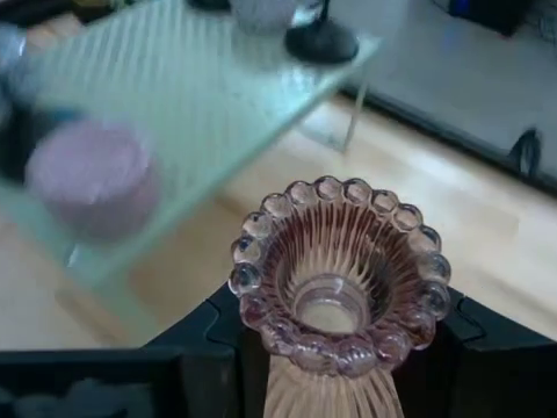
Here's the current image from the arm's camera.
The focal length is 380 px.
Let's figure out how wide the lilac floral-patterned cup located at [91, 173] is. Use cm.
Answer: 7.1
